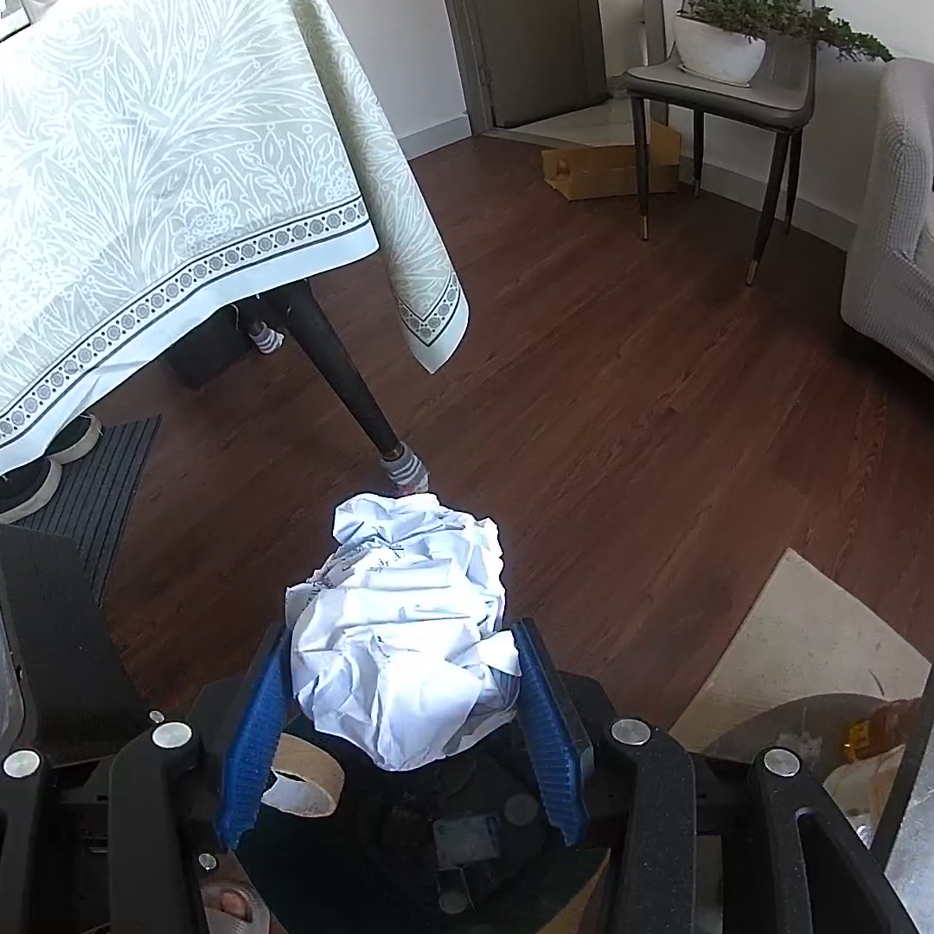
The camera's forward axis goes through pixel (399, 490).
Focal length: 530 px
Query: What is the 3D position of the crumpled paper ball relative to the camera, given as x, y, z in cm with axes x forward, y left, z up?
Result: (9.9, -0.1, -2.8)
